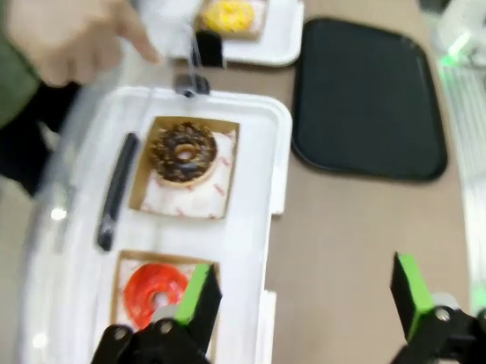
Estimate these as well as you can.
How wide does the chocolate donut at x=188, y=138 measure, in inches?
around 3.6 in

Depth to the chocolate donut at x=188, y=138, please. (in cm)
around 42.1 cm

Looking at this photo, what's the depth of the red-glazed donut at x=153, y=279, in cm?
around 33.8 cm

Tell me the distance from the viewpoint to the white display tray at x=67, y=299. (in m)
around 0.344 m

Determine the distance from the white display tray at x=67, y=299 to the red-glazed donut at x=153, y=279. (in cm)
around 15.4 cm

